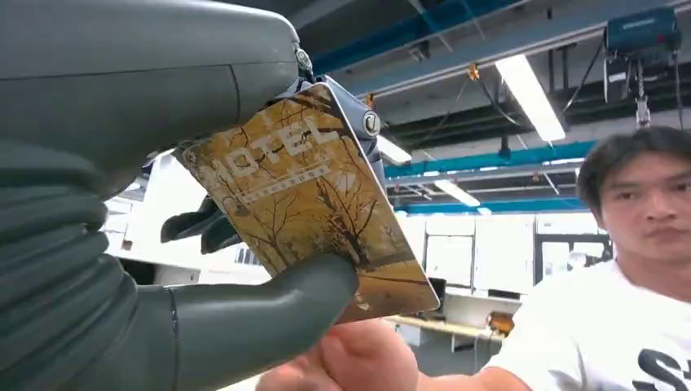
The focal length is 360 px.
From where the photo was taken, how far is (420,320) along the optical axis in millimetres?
2133
